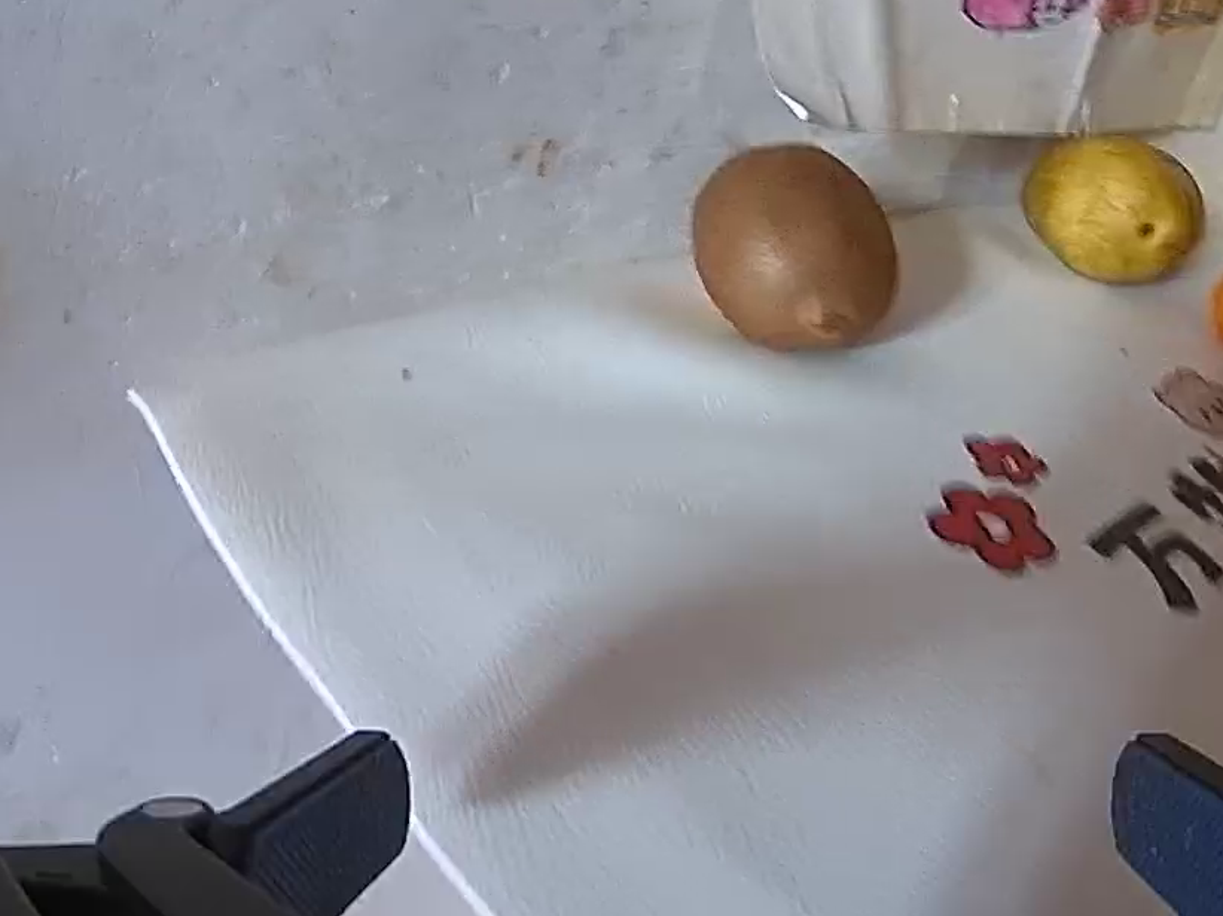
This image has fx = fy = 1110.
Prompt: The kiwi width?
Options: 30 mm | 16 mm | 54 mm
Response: 54 mm

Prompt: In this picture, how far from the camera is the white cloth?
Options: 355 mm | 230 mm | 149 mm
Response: 230 mm

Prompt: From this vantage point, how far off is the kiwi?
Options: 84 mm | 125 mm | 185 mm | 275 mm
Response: 275 mm

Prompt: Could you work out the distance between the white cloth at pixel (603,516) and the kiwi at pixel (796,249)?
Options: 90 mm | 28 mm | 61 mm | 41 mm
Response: 90 mm

